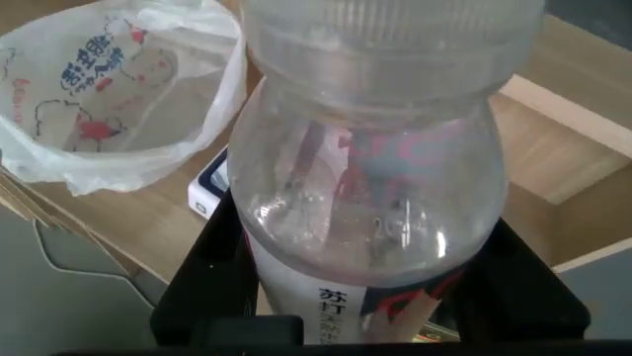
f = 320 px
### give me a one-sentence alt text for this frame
A black gripper holds a clear plastic bottle up close, with an open white plastic bag on a wooden surface behind it.

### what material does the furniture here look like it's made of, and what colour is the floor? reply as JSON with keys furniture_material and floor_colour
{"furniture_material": "wood", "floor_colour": "grey"}

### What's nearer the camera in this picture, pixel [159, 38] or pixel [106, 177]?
pixel [106, 177]

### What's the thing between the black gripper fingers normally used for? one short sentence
It's a bottle, normally used for holding a drink.

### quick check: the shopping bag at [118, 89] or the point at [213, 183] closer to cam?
the point at [213, 183]

